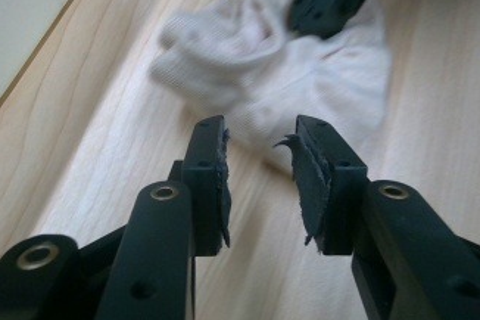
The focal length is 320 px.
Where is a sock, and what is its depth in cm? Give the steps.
Position in the image: (273, 65)
Opposite edges: (194, 11), (384, 114)
Size in the image = √((384 - 194)² + (114 - 11)²) = 216 px
Real size ≈ 8.7 cm
Depth = focal length · real size / size in the image = 320 · 8.7 / 216 = 12.9 cm
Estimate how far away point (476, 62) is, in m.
0.17
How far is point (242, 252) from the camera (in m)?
0.13
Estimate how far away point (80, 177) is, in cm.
13.7
